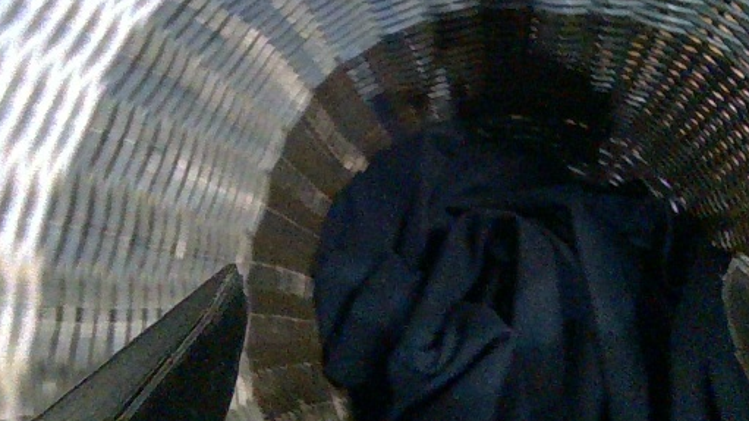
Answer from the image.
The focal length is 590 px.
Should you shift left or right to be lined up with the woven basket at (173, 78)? left
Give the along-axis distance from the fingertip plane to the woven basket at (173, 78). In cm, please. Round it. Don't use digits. seventeen centimetres
